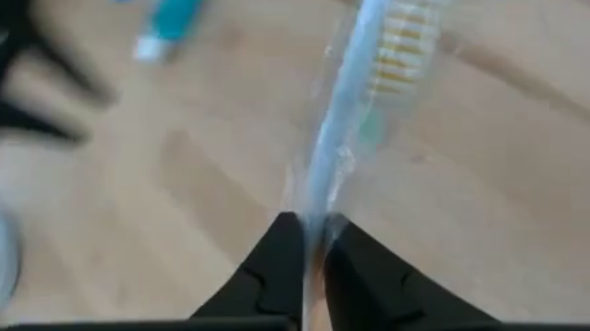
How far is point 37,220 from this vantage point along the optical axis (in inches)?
17.17

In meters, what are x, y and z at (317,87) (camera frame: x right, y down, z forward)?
(0.013, -0.048, 0.268)

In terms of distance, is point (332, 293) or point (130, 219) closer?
point (332, 293)

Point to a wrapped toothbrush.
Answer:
(370, 56)

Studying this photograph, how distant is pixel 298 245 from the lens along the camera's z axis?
0.086m

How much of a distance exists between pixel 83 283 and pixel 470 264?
33.3 cm

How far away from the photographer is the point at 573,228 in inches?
7.87

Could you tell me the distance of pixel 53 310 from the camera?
417 millimetres

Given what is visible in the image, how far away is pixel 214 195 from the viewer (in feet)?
1.021

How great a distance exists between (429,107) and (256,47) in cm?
12.4

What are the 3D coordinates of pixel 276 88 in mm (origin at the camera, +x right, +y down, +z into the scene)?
(-12, -50, 284)

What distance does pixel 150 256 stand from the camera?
13.57 inches

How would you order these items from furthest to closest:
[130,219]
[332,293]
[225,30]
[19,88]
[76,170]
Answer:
[19,88] → [76,170] → [130,219] → [225,30] → [332,293]

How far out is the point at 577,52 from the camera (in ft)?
0.655

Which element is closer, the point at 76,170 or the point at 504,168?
the point at 504,168

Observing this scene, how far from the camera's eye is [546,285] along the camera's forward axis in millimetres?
205

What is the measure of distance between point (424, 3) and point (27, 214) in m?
0.432

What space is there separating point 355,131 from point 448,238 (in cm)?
7.6
